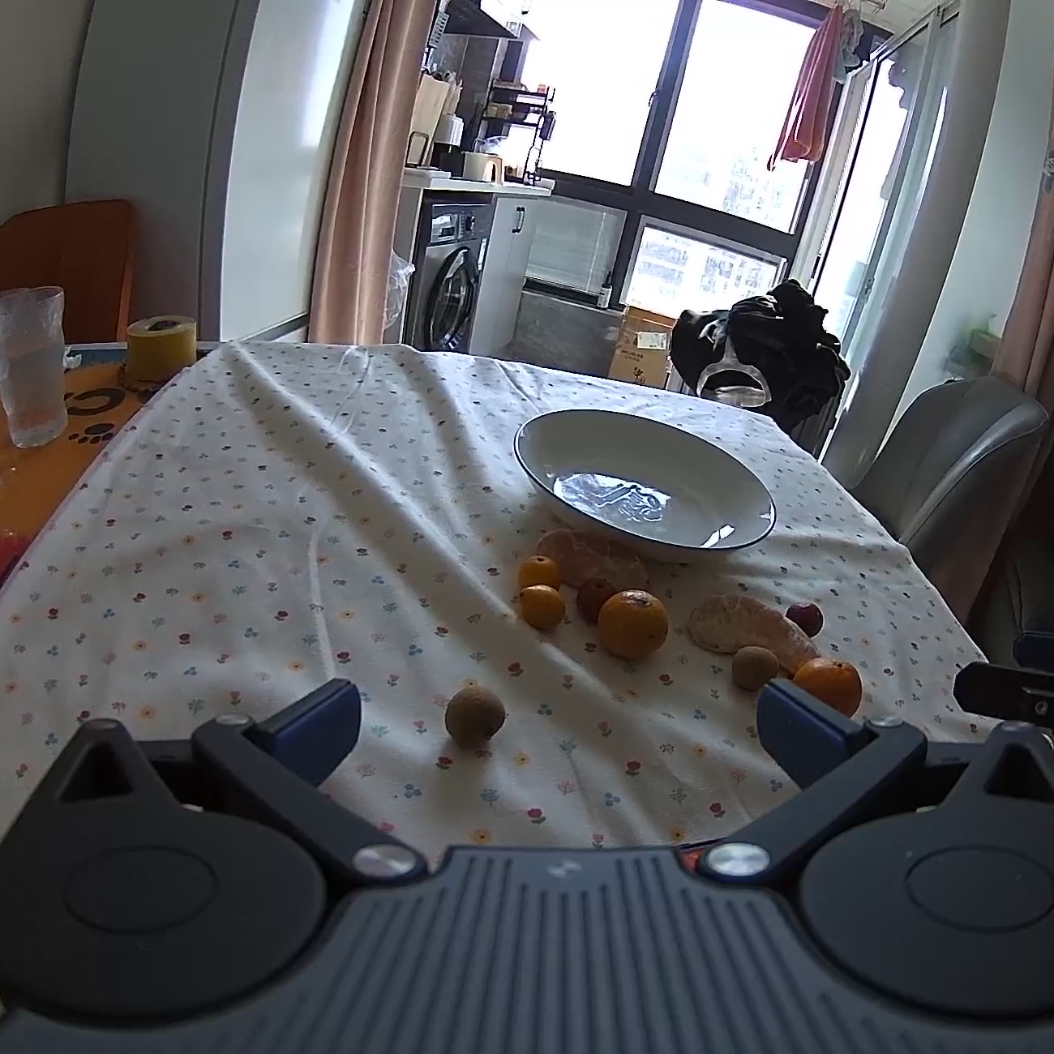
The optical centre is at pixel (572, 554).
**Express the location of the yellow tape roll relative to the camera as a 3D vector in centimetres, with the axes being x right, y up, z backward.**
[-40.8, 19.9, -49.3]

